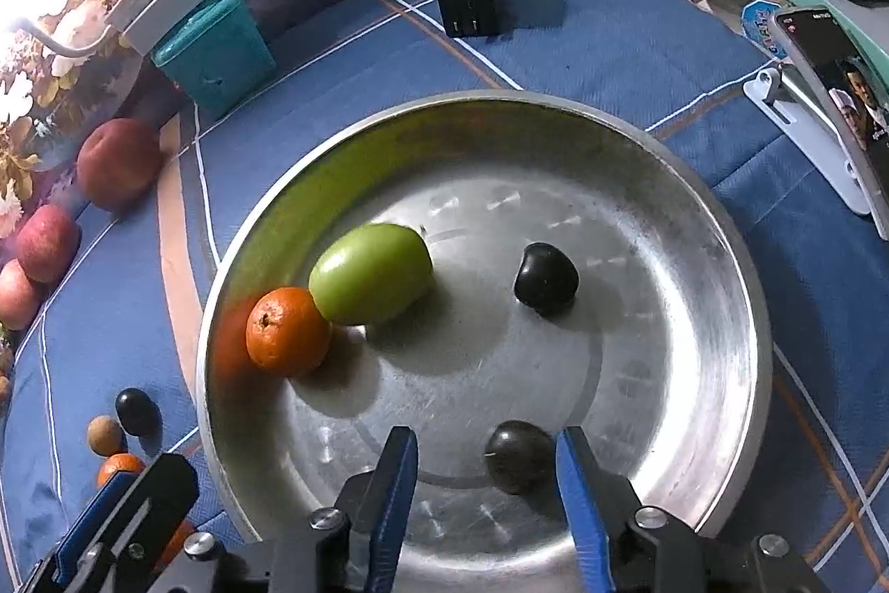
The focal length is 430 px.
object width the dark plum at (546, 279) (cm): 2.5
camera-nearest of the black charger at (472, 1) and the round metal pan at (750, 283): round metal pan
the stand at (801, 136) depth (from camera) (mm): 184
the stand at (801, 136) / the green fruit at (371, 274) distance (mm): 254
